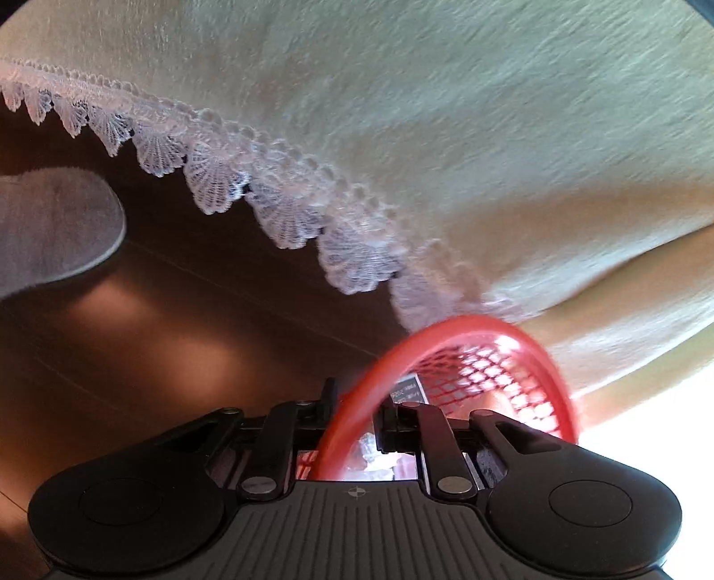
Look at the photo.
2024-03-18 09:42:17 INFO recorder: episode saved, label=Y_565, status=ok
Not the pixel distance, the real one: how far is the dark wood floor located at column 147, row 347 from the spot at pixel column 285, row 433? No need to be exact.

21 cm

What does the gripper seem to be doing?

Holding or moving a basket

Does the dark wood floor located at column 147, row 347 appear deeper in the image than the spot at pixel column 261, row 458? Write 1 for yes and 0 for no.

1

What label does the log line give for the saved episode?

The label in the log line is Y_565.

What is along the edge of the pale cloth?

A lace trim with scalloped edges

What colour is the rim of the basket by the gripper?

Red

